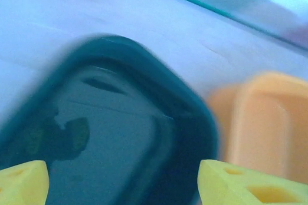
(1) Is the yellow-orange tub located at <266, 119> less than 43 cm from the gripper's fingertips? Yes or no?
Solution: yes
